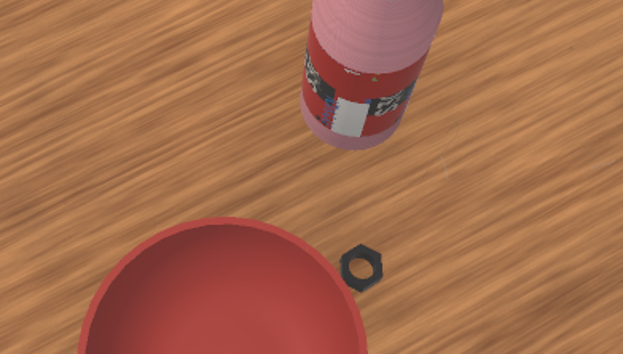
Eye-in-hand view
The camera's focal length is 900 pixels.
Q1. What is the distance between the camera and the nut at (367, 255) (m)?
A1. Somewhere near 0.366 metres.

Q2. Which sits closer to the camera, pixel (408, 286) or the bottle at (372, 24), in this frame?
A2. The bottle at (372, 24) is closer.

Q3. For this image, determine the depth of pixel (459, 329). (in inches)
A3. Close to 14.3 inches.

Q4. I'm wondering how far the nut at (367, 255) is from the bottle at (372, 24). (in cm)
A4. It's about 10.5 centimetres.

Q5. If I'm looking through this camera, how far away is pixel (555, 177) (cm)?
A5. Estimated at 39.0 centimetres.

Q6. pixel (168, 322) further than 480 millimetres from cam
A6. Nope

